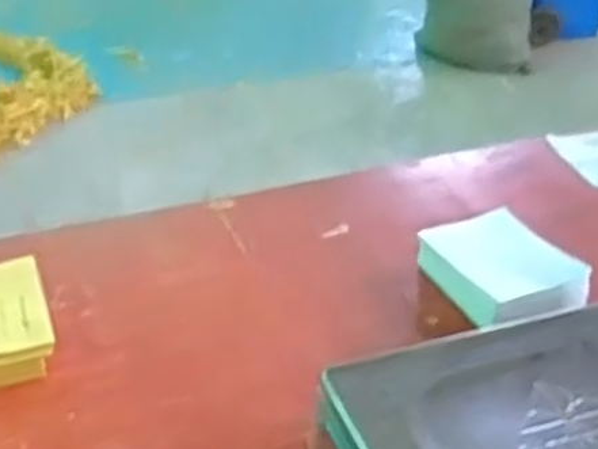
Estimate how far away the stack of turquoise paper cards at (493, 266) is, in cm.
95.1
